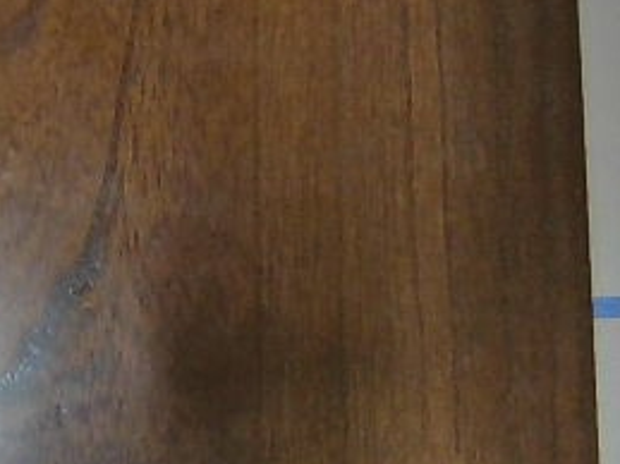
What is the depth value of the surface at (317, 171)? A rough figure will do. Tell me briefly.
The camera sees the surface at (317, 171) at a depth of 28 centimeters.

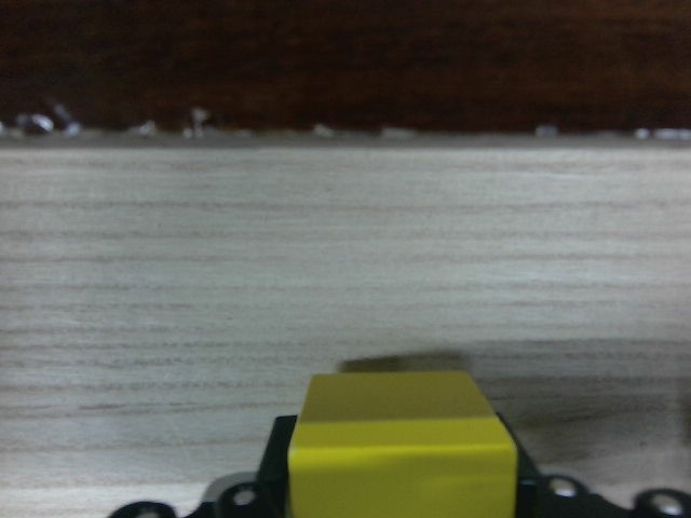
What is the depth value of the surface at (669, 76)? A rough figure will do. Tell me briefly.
The camera sees the surface at (669, 76) at a depth of 15 centimeters.

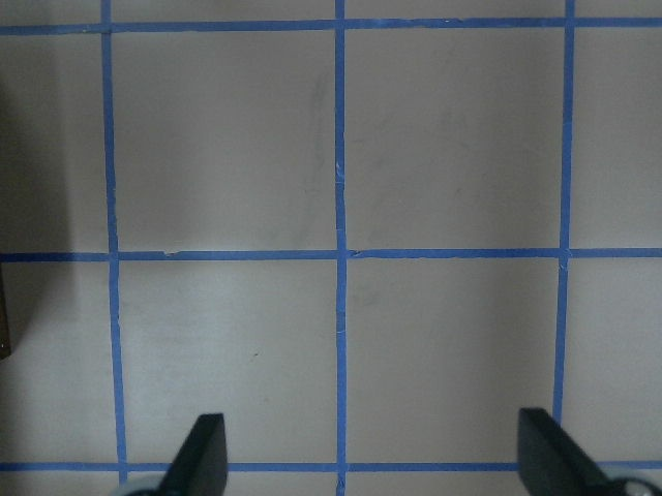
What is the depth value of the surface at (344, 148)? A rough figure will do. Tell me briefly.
The camera sees the surface at (344, 148) at a depth of 51 centimeters.

